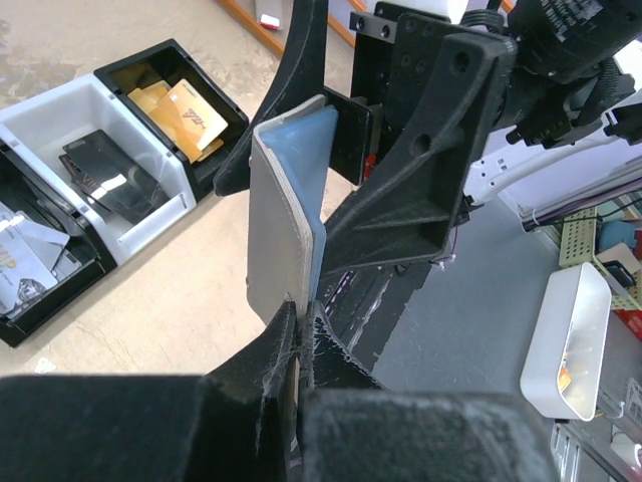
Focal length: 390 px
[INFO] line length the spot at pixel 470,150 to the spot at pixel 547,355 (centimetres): 69.8
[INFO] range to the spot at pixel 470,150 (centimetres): 16.3
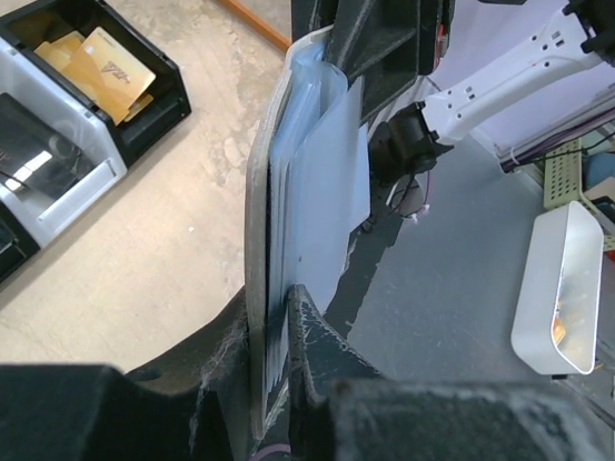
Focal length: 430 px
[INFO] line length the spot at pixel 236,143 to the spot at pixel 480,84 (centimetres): 32.3
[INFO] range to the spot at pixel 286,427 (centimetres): 49.7
